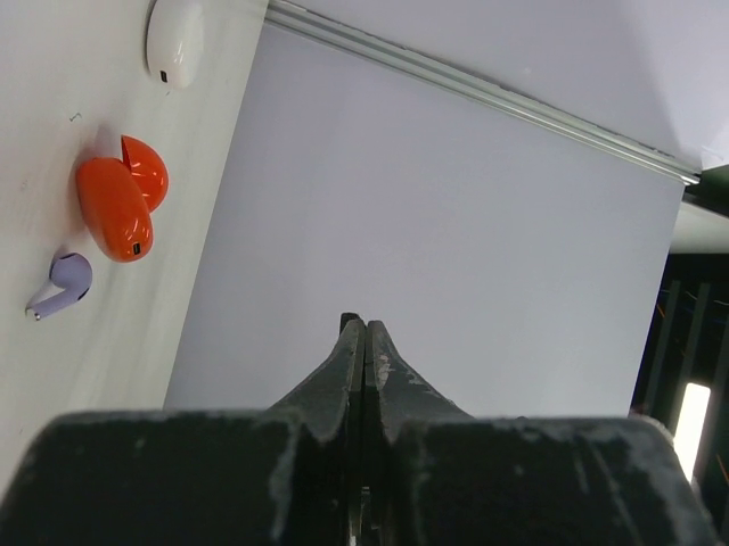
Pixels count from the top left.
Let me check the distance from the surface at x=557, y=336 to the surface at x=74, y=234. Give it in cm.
86.8
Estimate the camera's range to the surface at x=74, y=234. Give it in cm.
19.3
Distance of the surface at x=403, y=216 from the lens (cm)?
79.8
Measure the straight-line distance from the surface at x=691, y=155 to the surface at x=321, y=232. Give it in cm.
77.5
